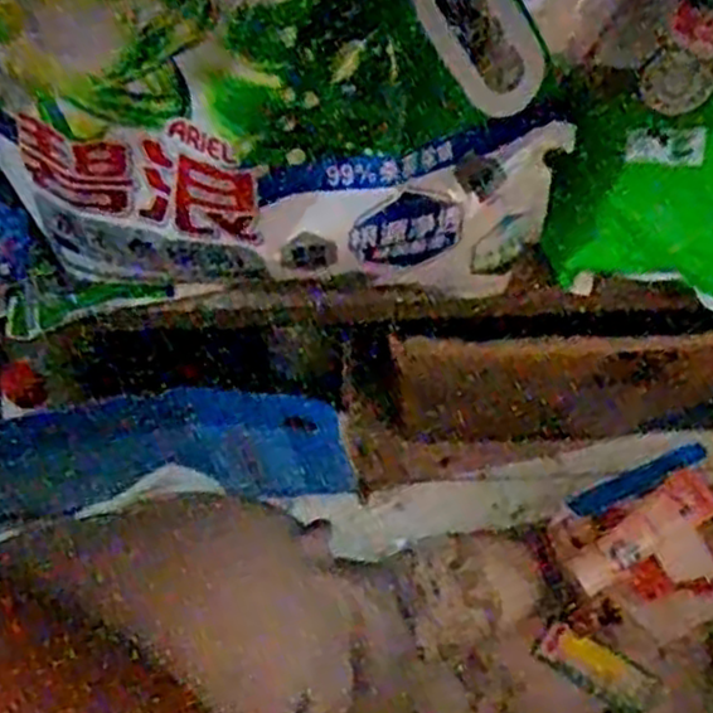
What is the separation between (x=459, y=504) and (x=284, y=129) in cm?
47.1

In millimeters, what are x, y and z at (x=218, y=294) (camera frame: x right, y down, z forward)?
(-79, -36, 528)

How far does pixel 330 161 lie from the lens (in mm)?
413

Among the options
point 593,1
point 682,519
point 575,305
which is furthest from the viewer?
point 682,519

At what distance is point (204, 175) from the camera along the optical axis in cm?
41.4

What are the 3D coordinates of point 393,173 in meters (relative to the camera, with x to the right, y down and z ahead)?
(0.017, -0.085, 0.422)

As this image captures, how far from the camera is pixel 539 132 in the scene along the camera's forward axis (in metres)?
0.453

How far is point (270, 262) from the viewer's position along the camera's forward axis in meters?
0.449

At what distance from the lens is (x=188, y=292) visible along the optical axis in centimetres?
52.6

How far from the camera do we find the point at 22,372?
0.567 m

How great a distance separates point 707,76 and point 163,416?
388 mm

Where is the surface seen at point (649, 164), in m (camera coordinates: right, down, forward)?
(0.156, -0.102, 0.480)

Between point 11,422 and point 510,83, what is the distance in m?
0.376

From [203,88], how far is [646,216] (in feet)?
0.801

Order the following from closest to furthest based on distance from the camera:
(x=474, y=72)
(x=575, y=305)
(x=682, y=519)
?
(x=474, y=72) → (x=575, y=305) → (x=682, y=519)

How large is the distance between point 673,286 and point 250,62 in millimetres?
268

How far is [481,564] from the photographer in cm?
71.8

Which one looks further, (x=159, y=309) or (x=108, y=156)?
(x=159, y=309)

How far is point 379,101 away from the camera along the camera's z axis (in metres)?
0.406

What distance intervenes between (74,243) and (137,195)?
0.057 m

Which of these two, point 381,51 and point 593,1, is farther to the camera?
point 593,1

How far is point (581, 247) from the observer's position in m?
0.499

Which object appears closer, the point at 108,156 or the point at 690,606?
the point at 108,156
